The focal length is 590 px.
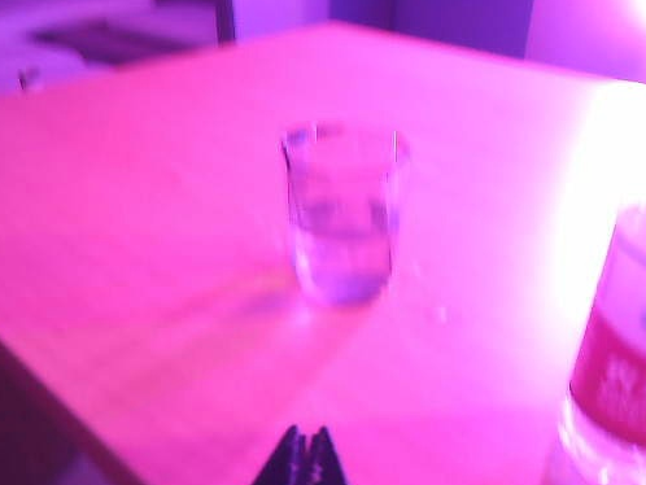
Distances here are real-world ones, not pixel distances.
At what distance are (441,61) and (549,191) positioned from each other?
448mm

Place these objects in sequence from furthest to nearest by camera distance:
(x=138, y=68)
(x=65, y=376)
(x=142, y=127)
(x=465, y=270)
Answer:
(x=138, y=68)
(x=142, y=127)
(x=465, y=270)
(x=65, y=376)

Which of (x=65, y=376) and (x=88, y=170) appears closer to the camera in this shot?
(x=65, y=376)

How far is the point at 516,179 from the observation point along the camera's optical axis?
0.553 meters

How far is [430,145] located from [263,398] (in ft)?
1.254

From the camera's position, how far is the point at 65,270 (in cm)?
43.1

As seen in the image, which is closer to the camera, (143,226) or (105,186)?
(143,226)

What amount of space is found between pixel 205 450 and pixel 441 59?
0.774 m

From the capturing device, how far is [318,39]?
1018mm

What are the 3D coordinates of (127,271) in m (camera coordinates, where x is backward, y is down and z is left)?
(-0.429, 0.020, 0.137)

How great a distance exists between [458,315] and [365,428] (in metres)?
0.111

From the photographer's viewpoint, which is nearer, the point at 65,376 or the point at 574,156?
the point at 65,376

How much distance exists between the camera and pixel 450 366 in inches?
13.53

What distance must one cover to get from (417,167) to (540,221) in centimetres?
13.9

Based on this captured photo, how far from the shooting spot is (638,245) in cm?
21.8

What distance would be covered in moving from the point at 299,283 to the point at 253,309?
39mm

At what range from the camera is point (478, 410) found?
31.6 centimetres

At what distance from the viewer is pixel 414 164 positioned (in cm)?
58.2

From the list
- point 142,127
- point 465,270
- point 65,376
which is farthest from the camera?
point 142,127

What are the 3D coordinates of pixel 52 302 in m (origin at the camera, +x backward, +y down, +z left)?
(-0.399, 0.039, 0.174)

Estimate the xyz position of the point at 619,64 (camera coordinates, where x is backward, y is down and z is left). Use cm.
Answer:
(-134.2, -42.2, -70.0)

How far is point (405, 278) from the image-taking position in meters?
0.418

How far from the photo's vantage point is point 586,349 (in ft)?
0.846
